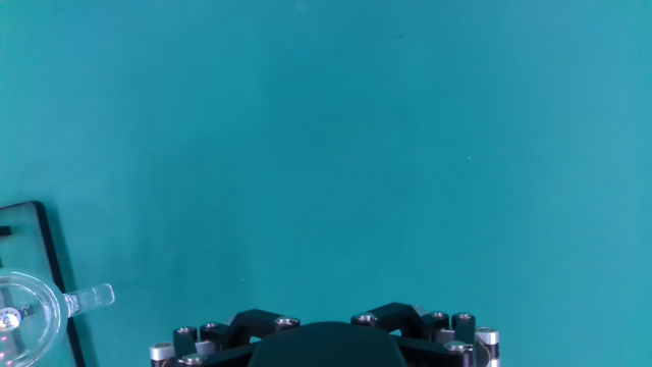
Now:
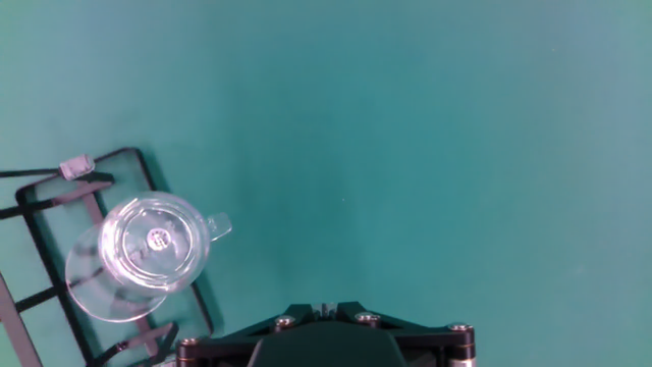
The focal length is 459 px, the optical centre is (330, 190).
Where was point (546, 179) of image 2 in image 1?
[449, 283]
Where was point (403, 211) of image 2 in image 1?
[303, 297]
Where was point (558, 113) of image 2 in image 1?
[467, 218]
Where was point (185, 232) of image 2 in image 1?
[41, 313]
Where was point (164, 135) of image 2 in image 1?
[69, 191]
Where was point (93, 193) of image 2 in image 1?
out of view
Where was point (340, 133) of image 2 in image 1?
[248, 210]
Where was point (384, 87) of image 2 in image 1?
[297, 171]
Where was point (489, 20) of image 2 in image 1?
[408, 119]
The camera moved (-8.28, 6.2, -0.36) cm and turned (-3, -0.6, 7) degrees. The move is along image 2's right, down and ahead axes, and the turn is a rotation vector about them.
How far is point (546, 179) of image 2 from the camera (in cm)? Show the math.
Same point in image 1: (449, 283)
Lens distortion: small
Without the rotation = (449, 283) rotated by (3, 0.6, -7) degrees = (462, 243)
Parallax in x = 462 - 546 = -84 px
Pixels from centre = 462 - 330 = 132 px
Depth = (focal length * move right - pixels from centre * move ahead) / parallax = (459 * (-8.28) - 132 * (-0.36)) / (-84) = (-3800.52 - (-47.52)) / (-84) = -3753 / (-84) = 44.7 cm
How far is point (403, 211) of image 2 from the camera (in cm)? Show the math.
Same point in image 1: (303, 297)
Lens distortion: small
Without the rotation = (303, 297) rotated by (3, 0.6, -7) degrees = (320, 274)
Parallax in x = 320 - 403 = -83 px
Pixels from centre = 320 - 330 = -10 px
Depth = (focal length * move right - pixels from centre * move ahead) / parallax = (459 * (-8.28) - (-10) * (-0.36)) / (-83) = (-3800.52 - 3.6) / (-83) = -3804.12 / (-83) = 45.8 cm
